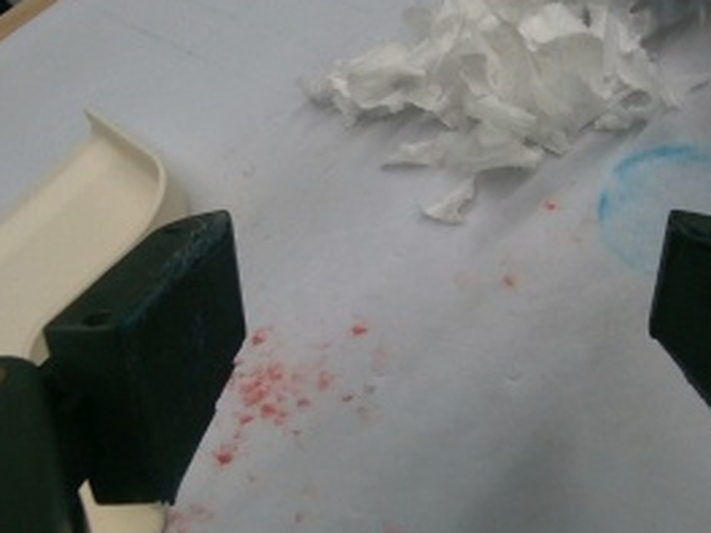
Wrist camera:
**Quick one: how much further out is the point at [526, 273] than the point at [688, 356]? Reply in plain English.**
Compared with the point at [688, 356], the point at [526, 273] is farther from the lens by 7.2 centimetres.

**Is the point at [30, 423] or the cream dustpan at pixel [12, 286] the nearer one? Reply in plain English.**
From the camera's viewpoint, the closer of the point at [30, 423] and the cream dustpan at pixel [12, 286] is the point at [30, 423].

**How much distance lies between the point at [30, 423] and the cream dustpan at pixel [12, 286], point to point? Reply in plain English.**
The actual distance between the point at [30, 423] and the cream dustpan at pixel [12, 286] is close to 19.1 centimetres.

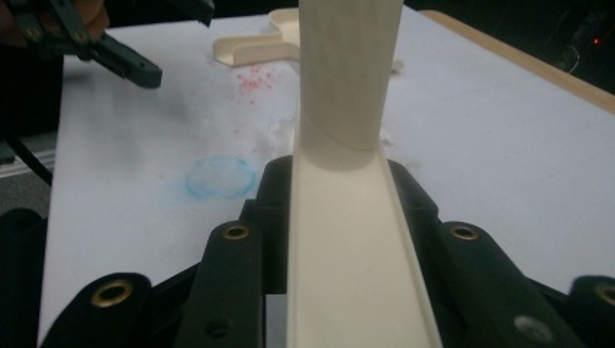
**Quick one: how much further out is the point at [77, 195] than the brush at pixel [348, 254]? Reply in plain English.**
Compared with the brush at pixel [348, 254], the point at [77, 195] is farther from the lens by 13.3 centimetres.

**Is the point at [343, 322] or the point at [154, 166] the nearer one? Reply in plain English.**
From the camera's viewpoint, the closer of the point at [343, 322] and the point at [154, 166] is the point at [343, 322].

**How much distance lies between the point at [187, 31] and the brush at pixel [348, 254], point to point? Reply in plain English.**
The actual distance between the point at [187, 31] and the brush at pixel [348, 254] is close to 41.1 centimetres.

